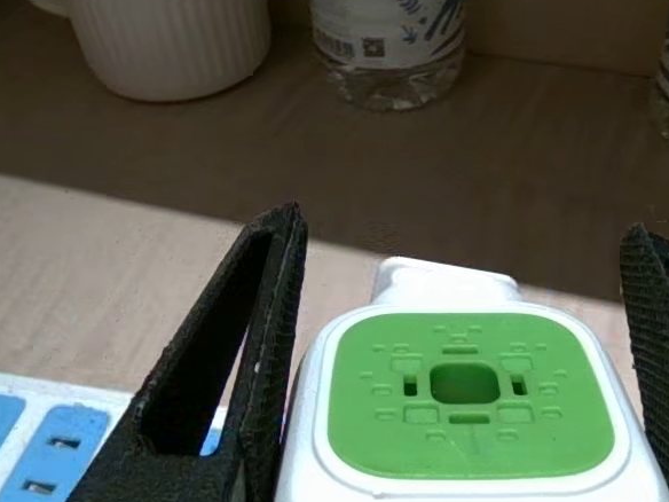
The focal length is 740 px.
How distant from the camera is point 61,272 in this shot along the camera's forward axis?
282 millimetres

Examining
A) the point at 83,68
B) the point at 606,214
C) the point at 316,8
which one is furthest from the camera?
the point at 83,68

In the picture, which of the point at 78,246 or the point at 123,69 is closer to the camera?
the point at 78,246

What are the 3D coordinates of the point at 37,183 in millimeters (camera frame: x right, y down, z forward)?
(-125, -28, 325)

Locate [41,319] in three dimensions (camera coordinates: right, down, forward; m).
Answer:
(-0.101, 0.024, 0.266)

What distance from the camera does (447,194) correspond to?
298 millimetres

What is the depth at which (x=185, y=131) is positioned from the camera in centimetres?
34.5

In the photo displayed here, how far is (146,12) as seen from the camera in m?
0.33

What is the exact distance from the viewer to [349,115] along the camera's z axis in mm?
344

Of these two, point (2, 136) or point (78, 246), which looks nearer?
point (78, 246)

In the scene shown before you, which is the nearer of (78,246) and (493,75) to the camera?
(78,246)

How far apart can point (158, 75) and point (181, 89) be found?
1.2 centimetres

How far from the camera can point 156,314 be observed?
26.1cm

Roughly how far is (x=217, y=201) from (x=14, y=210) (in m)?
0.08

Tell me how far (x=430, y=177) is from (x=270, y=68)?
118mm

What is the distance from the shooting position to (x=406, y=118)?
33.9 cm

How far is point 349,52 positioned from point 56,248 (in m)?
0.14

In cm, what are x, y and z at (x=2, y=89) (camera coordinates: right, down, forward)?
(-16.3, -8.0, 38.3)

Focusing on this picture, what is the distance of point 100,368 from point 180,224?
7.2 centimetres

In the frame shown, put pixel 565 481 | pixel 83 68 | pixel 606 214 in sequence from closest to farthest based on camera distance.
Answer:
1. pixel 565 481
2. pixel 606 214
3. pixel 83 68

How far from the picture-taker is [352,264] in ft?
0.89

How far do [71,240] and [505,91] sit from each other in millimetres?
203

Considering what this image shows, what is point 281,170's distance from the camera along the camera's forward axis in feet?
1.04
